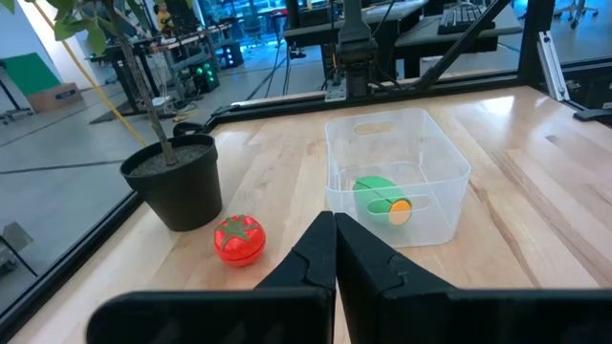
The potted plant located at (168, 171) is how far from the red tomato located at (239, 232)? Use mm. 111 millimetres
Hey, how wide's the red tomato? Use mm. 52 millimetres
